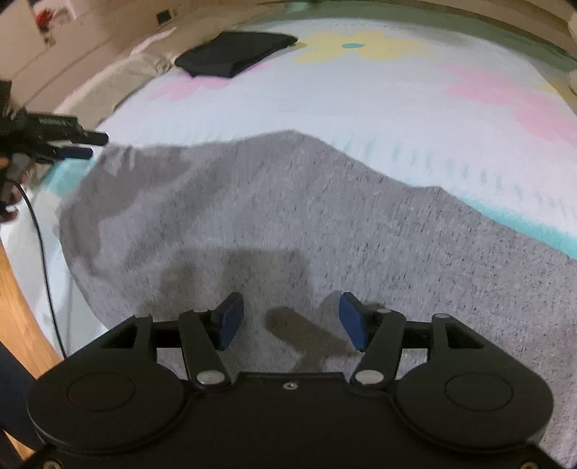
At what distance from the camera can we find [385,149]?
21.1 centimetres

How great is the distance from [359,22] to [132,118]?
593 millimetres

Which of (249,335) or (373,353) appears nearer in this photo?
(373,353)

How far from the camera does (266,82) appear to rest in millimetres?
323

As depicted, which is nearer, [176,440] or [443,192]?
[176,440]

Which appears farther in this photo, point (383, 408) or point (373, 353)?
point (373, 353)

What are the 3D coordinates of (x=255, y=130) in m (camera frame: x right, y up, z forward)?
(-0.042, 0.119, 0.257)

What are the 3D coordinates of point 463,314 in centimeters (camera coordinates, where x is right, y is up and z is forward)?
(10.6, -4.4, 14.0)

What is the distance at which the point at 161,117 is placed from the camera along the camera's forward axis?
32.7 cm

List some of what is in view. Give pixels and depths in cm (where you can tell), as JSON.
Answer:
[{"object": "grey pants", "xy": [325, 231], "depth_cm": 18.6}, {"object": "black cable", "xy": [43, 259]}, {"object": "floral blanket", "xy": [379, 97], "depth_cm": 25.9}]

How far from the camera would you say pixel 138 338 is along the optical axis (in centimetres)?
7.1

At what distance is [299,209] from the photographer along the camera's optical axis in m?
0.20

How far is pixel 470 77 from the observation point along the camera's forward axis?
11.17 inches

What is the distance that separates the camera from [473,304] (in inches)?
5.50

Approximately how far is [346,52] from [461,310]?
0.43 meters

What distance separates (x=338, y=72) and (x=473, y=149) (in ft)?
0.71

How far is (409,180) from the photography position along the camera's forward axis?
0.19 metres

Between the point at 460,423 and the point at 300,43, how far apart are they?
0.59 meters
